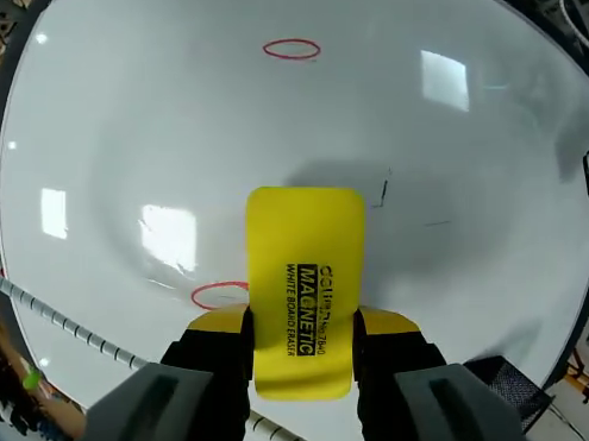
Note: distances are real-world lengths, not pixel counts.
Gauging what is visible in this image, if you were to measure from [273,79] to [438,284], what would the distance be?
182mm

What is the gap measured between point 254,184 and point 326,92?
7.3cm

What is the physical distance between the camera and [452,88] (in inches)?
5.42

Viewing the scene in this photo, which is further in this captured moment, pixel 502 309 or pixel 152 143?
pixel 502 309

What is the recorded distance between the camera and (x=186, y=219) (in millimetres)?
150

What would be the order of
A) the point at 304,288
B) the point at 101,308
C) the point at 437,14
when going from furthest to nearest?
the point at 101,308 → the point at 437,14 → the point at 304,288

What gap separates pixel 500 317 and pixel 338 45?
0.897 feet

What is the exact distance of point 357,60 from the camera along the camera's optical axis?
13.6cm

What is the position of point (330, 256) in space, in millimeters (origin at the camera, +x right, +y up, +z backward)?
(13, -14, -94)

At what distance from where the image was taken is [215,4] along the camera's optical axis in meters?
0.128

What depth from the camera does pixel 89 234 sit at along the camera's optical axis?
0.151m

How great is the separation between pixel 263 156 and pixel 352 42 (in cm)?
10.0

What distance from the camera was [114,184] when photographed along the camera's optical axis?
14.7 centimetres

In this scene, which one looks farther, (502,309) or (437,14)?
(502,309)

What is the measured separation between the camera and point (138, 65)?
13.4cm

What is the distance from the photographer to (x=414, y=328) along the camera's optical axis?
8.0 cm

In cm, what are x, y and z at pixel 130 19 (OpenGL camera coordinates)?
(-14.6, 16.7, -12.7)

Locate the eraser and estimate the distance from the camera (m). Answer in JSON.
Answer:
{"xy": [304, 290], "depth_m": 0.095}
